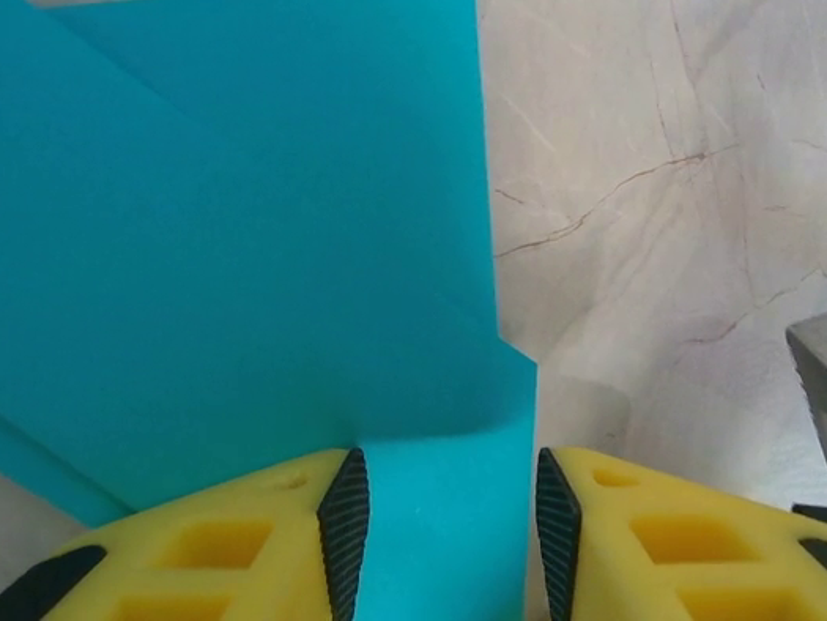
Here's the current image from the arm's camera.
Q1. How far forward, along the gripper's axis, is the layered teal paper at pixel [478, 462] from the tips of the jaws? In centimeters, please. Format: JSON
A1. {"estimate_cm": 1.3}

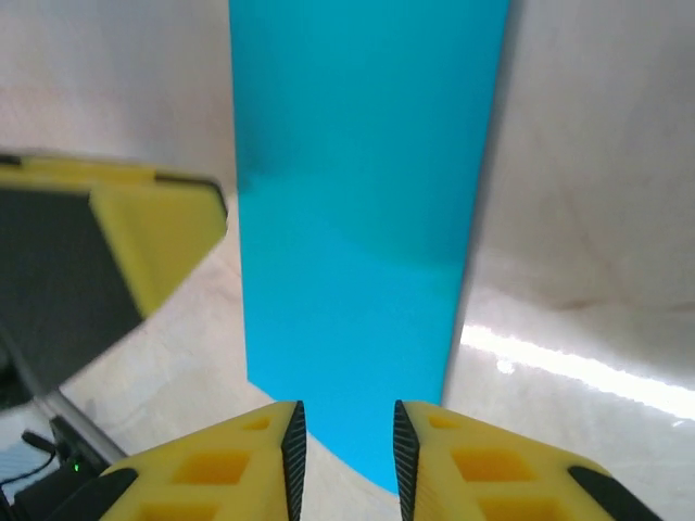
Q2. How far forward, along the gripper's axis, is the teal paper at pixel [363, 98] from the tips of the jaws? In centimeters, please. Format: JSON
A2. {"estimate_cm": 6.3}

